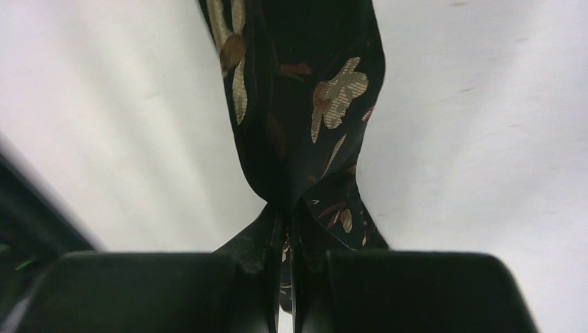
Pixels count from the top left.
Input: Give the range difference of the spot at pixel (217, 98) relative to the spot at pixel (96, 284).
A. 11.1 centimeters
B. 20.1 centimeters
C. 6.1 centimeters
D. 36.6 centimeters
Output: A.
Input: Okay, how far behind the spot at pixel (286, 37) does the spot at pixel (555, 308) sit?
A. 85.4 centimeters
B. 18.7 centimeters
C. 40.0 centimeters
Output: B.
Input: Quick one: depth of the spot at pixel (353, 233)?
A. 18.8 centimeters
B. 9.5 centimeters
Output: A.
